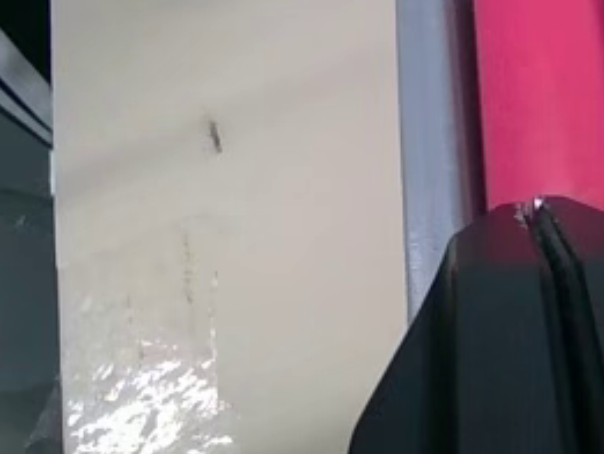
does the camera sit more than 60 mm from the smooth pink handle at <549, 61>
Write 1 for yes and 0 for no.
1

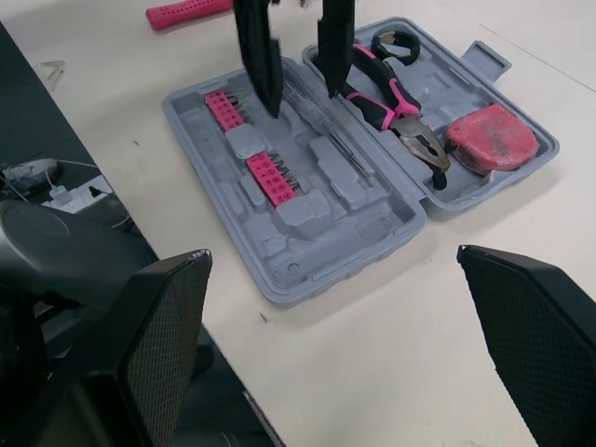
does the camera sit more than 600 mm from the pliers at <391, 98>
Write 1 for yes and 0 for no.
0

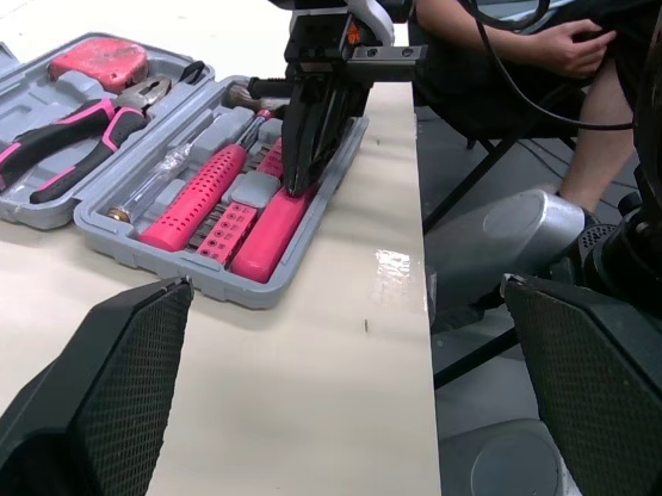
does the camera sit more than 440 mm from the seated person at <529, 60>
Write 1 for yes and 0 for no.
1

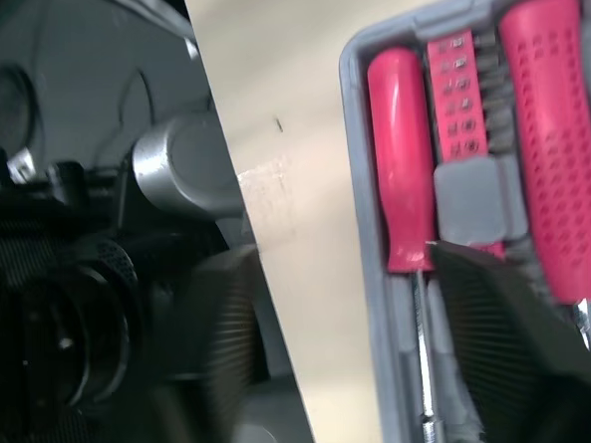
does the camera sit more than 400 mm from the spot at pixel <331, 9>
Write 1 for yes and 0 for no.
0

